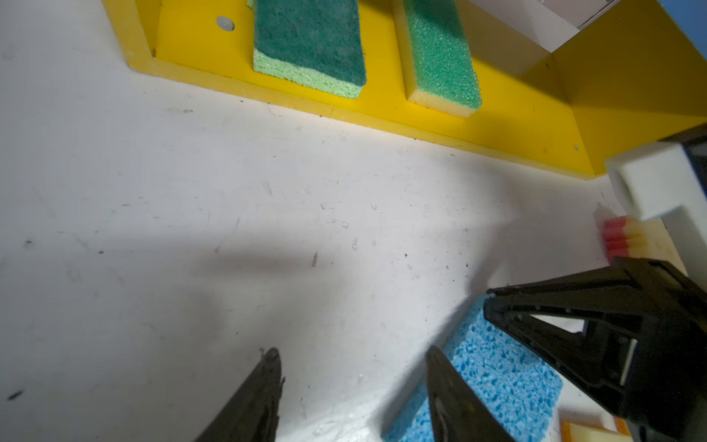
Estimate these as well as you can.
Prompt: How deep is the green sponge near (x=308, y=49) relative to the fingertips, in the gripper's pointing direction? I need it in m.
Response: Something like 0.109 metres.

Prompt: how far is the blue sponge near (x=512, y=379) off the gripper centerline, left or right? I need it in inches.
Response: Approximately 4.3 inches to the right.

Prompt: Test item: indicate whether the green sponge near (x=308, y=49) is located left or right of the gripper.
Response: The answer is left.

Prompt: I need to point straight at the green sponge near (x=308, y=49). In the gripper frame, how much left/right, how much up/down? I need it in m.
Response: The gripper should go 0.026 metres to the left and 0.104 metres up.

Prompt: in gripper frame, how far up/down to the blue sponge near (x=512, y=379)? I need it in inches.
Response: The up/down offset of the blue sponge near (x=512, y=379) from the tool axis, in the end effector's frame, is 3.2 inches down.

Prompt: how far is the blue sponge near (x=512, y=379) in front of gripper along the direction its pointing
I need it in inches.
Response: Still 1.6 inches.

